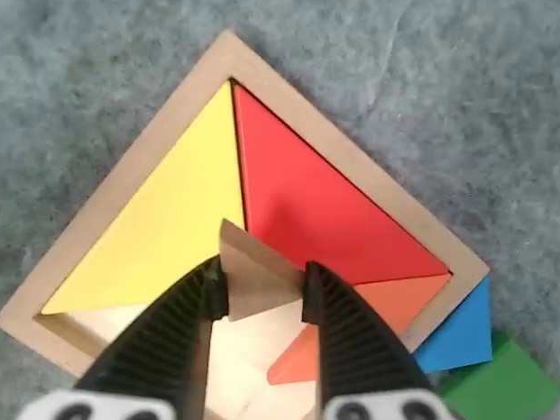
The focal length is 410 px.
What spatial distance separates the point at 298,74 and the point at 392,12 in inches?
1.45

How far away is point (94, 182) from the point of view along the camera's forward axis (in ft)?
0.447

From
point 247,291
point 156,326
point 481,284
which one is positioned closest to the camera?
point 156,326

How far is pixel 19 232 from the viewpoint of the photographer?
0.137 meters

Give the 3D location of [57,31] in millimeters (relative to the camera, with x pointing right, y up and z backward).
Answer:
(-69, 55, -126)

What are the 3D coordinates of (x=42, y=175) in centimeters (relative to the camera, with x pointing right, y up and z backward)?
(-7.7, 1.1, -13.4)

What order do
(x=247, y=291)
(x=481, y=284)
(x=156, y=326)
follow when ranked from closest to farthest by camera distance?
(x=156, y=326) → (x=247, y=291) → (x=481, y=284)

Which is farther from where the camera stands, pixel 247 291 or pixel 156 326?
pixel 247 291

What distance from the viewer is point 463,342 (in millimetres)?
149

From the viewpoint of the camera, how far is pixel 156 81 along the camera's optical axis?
0.132 m

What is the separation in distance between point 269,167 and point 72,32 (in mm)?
73

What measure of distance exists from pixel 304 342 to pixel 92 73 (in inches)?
4.49

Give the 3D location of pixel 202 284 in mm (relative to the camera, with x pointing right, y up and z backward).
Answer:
(-21, -20, -111)

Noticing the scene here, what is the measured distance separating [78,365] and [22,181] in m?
0.065

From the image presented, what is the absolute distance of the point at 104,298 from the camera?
0.136 metres

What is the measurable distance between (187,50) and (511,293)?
147 mm

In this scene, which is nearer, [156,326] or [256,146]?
[156,326]

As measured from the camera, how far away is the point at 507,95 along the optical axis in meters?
0.141

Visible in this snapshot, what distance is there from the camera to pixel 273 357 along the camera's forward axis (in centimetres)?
15.1

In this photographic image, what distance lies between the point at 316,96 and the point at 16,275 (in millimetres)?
119

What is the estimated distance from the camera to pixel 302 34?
132mm

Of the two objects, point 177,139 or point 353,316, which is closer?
point 353,316

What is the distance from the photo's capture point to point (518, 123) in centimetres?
14.3
